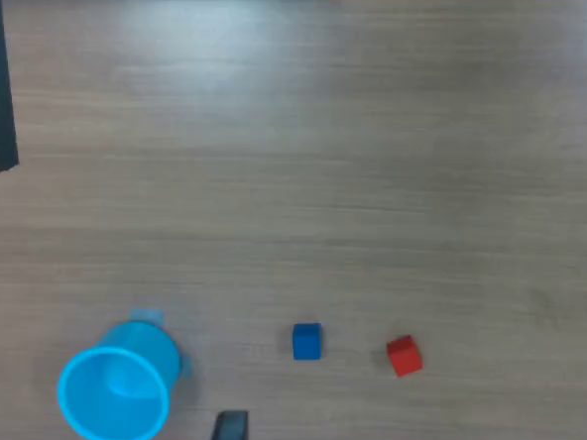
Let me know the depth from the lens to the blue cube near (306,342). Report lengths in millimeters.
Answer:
564 millimeters
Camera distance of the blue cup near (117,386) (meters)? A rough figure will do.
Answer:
0.61 meters
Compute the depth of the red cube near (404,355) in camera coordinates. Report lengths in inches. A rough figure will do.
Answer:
22 inches
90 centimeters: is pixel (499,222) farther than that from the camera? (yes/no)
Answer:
no
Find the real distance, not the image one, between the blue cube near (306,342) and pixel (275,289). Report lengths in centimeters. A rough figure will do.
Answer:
6 centimeters
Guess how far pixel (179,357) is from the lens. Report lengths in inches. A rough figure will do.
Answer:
24 inches
